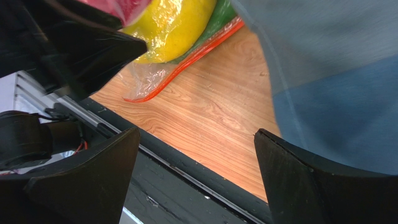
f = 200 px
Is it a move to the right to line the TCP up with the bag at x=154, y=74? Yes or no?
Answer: no
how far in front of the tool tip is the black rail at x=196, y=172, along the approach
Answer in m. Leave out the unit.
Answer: 0.037
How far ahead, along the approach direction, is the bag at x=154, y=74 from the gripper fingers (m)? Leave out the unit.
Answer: 0.165
